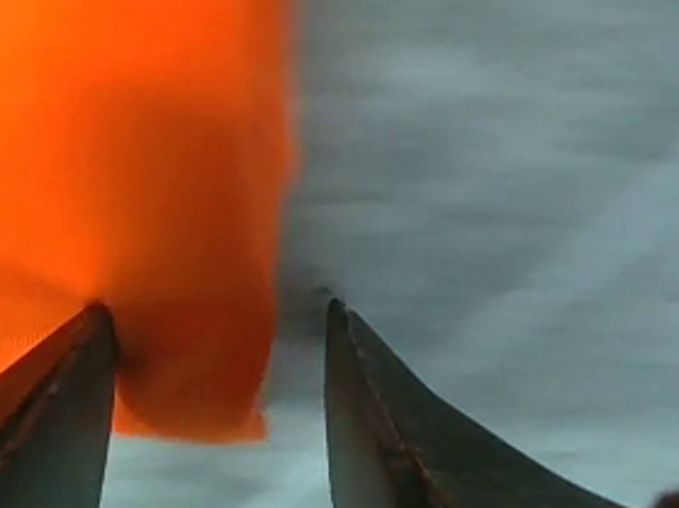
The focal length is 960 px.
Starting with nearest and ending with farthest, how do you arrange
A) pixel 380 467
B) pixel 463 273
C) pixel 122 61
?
1. pixel 380 467
2. pixel 122 61
3. pixel 463 273

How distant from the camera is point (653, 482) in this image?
0.571 feet

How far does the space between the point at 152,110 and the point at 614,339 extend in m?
0.081

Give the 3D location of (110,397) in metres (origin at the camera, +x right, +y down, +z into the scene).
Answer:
(-0.035, 0.022, 0.143)

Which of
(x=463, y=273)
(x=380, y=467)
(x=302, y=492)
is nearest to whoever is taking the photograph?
(x=380, y=467)

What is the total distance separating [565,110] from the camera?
13.5cm

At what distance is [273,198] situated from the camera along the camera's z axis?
139 mm

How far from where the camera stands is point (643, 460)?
0.171 metres

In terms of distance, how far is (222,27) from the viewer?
12.5cm

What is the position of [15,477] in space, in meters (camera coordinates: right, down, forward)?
(-0.031, 0.021, 0.089)

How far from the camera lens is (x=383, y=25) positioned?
5.01 inches

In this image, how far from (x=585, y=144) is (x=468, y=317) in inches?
1.30

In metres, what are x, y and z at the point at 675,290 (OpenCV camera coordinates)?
(0.051, 0.005, 0.152)

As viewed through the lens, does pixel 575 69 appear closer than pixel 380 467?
No

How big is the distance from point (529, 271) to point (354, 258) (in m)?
0.027

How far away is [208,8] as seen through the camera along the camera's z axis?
0.406ft

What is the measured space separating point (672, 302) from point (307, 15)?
73 mm

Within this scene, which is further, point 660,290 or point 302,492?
point 302,492

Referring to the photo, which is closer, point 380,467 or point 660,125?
point 380,467

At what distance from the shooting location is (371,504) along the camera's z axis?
0.093m

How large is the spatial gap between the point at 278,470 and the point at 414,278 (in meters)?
0.046

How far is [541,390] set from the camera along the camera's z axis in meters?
0.162

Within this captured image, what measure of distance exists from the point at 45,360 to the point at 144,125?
0.036 m
